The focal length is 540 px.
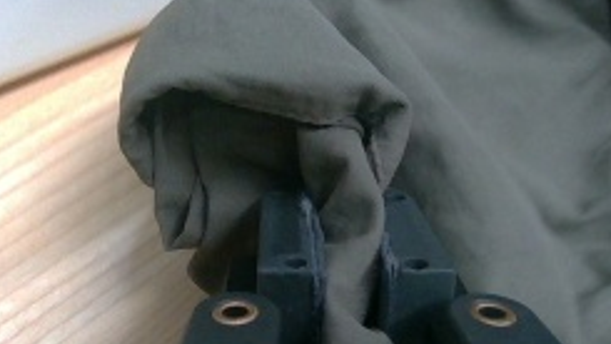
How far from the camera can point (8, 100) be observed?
15.3 cm

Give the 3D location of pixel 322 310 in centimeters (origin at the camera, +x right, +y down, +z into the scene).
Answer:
(0.3, 2.1, 8.2)

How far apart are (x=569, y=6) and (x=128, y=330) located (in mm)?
168

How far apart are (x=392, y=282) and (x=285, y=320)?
1.7 centimetres

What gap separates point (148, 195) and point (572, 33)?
0.145m

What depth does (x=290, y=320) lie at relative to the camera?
7.9cm

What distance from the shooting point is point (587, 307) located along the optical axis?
155 mm

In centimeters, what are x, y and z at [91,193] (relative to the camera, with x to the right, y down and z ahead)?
(-5.8, 0.6, 14.2)

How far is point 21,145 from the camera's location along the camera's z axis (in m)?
0.146

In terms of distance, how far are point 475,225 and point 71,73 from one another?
0.411 feet

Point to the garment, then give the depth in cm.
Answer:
[290, 148], 10.1 cm

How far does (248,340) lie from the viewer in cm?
6.6

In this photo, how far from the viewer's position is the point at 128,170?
14.9cm

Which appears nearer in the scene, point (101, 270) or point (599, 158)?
point (101, 270)

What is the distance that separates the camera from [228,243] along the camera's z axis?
0.338 ft

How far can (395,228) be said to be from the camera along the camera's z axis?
0.294ft

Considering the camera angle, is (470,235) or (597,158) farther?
(597,158)

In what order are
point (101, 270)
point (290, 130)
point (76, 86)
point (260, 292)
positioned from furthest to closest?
point (76, 86) > point (101, 270) > point (290, 130) > point (260, 292)
